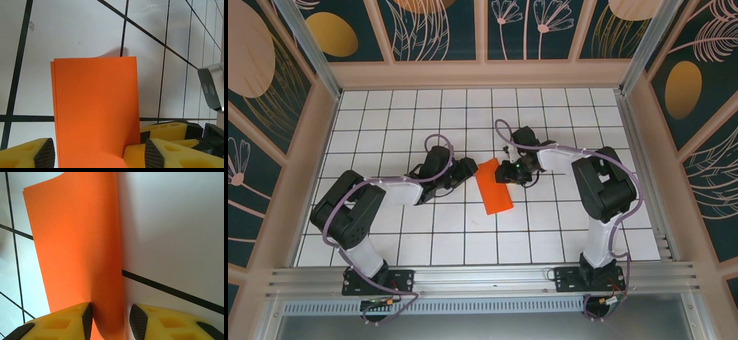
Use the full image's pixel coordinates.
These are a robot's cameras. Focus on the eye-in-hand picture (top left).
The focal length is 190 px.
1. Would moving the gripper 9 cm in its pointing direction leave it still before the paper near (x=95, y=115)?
no
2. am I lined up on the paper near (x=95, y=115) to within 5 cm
yes
